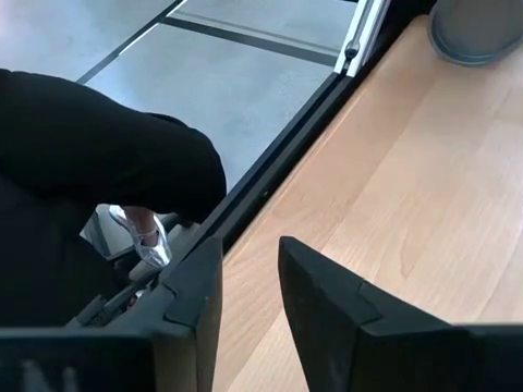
| forward reach from the jaw tips to the can located at (478, 28) | 20.4 centimetres |
| the can located at (478, 28) side relative to gripper (left/right) | Right |
